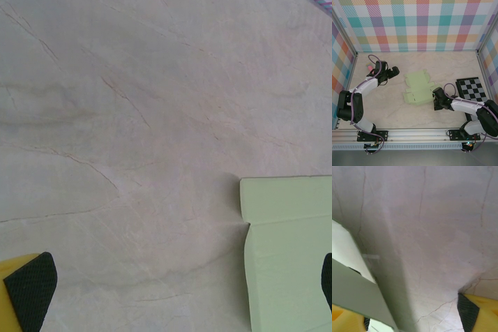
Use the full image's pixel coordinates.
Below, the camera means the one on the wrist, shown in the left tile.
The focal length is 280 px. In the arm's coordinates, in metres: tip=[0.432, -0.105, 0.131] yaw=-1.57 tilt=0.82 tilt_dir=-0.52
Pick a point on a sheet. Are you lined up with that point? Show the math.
Sheet: pixel (301, 234)
Where the gripper would land if lowered vertically: (111, 249)
Offset right in the picture ~ 0.184 m
Offset up in the picture ~ 0.008 m
Picture right, in the arm's axes = (cos(yaw), sin(yaw)) = (cos(-1.57), sin(-1.57)) = (0.001, -1.000)
Picture up, in the arm's axes = (-sin(yaw), cos(yaw)) = (1.000, 0.001)
Move = offset right * picture right + offset up * picture up = 0.184 * (0.001, -1.000) + 0.008 * (1.000, 0.001) = (0.008, -0.184) m
New position = tip + move = (0.432, -0.105) + (0.008, -0.184) = (0.440, -0.289) m
Length of the move = sqrt(0.008**2 + (-0.184)**2) = 0.184 m
Lined up (within 0.02 m)? 0.184 >= 0.02, so no
